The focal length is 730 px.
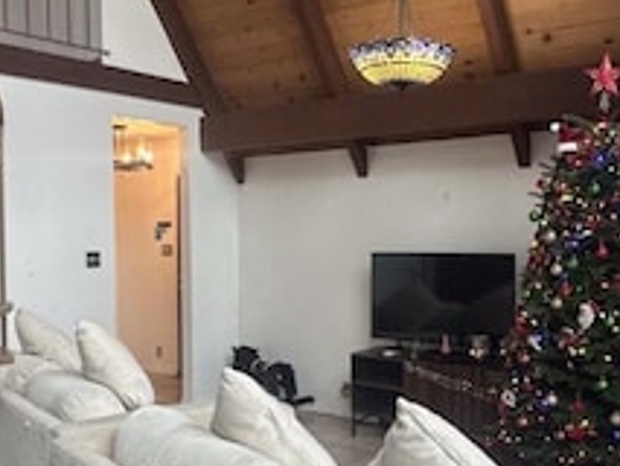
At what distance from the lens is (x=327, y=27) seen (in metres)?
4.90

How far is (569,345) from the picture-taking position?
10.7 ft

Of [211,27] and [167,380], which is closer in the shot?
[211,27]

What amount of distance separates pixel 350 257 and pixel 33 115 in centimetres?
251

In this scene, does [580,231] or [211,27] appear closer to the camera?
[580,231]

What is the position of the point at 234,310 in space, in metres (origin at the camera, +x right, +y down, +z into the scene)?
(-0.66, 0.70, 6.46)

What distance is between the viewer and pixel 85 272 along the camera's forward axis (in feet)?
17.1

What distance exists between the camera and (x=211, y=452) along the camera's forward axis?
1.89 metres

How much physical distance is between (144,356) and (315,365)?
2092mm

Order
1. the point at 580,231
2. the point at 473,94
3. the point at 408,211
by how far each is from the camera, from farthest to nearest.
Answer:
the point at 408,211 > the point at 473,94 > the point at 580,231

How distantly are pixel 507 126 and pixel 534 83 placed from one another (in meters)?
0.36

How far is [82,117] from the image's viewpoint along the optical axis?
206 inches

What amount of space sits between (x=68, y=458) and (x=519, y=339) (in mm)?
2135

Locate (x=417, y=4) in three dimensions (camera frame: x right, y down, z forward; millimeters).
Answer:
(689, -1424, 4591)

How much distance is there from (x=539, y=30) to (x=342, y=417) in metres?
3.20

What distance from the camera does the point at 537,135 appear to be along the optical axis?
4.88 metres

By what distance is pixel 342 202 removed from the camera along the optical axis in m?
5.85

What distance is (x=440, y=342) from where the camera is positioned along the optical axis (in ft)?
16.5

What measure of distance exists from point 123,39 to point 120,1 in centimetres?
28

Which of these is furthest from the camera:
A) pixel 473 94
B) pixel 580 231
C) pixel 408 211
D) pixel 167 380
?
pixel 167 380

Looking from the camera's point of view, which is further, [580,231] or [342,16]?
[342,16]

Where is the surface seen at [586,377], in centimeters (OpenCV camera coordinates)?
(128, 67, 327)

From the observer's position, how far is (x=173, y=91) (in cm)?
582
